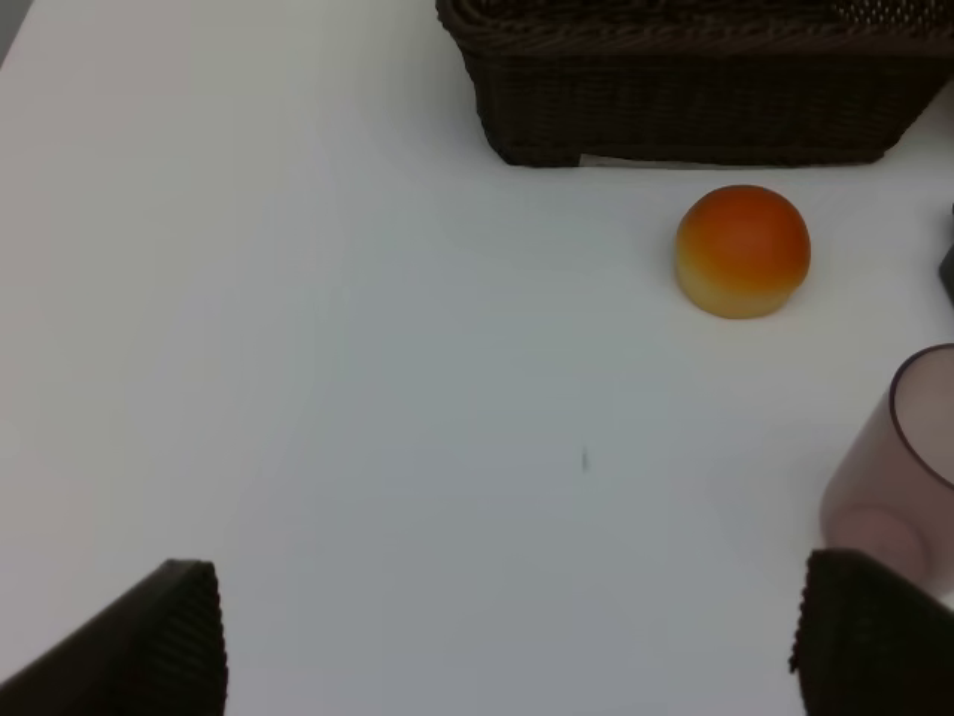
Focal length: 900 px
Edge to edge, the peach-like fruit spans 0.065 m.
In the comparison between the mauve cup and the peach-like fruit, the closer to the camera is the mauve cup.
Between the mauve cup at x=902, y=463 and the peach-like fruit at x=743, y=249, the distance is 0.160 m.
